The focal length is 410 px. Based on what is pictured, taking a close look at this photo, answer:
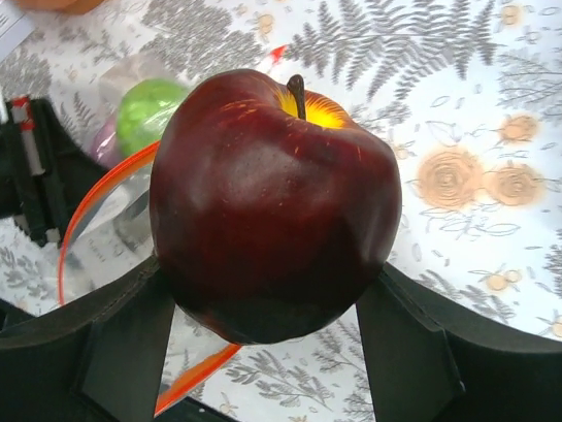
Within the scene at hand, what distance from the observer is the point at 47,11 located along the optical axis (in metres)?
0.405

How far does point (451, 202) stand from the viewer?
0.291 metres

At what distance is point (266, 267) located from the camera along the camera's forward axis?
0.101 metres

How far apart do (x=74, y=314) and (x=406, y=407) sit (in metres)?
0.076

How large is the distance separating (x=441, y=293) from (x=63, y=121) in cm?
37.7

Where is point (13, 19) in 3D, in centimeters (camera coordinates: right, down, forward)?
(-16.4, -11.8, 24.1)

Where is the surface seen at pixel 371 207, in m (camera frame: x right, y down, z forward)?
(0.022, -0.001, 0.101)

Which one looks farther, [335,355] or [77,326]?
[335,355]

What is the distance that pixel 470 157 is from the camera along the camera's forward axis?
0.947ft

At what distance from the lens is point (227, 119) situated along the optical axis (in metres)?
0.098

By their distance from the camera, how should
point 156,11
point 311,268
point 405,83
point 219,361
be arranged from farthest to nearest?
point 156,11 → point 405,83 → point 219,361 → point 311,268

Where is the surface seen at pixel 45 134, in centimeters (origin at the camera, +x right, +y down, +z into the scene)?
(-15.4, -5.0, 25.9)

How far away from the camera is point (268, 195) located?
0.311 feet

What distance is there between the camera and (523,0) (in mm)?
281

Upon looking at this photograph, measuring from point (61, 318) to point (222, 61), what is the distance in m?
0.304

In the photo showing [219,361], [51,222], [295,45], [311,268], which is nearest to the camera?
[311,268]

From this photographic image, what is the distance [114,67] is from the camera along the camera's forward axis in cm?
37.8

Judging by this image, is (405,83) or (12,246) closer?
(405,83)

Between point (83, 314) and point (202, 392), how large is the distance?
0.290 metres

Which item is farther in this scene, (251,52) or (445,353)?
(251,52)

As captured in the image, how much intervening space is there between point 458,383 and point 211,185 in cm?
6.5

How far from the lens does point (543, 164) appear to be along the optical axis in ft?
0.904

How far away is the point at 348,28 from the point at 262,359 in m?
0.272
